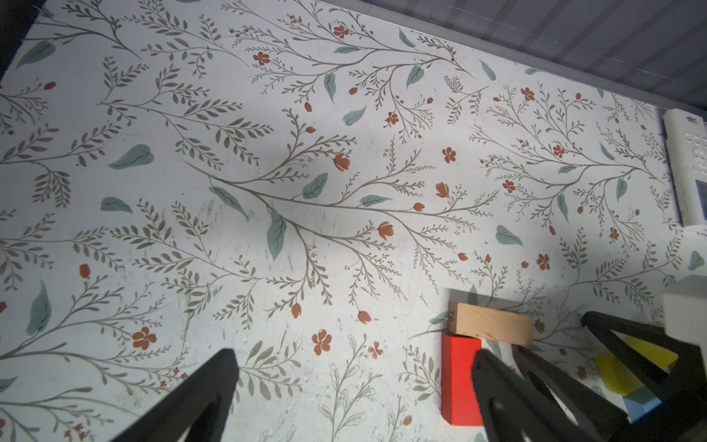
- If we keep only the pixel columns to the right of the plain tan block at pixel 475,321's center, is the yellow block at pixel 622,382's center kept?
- Yes
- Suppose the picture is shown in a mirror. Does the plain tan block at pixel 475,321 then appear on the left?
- Yes
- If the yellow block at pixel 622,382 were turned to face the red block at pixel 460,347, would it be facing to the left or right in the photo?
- Left
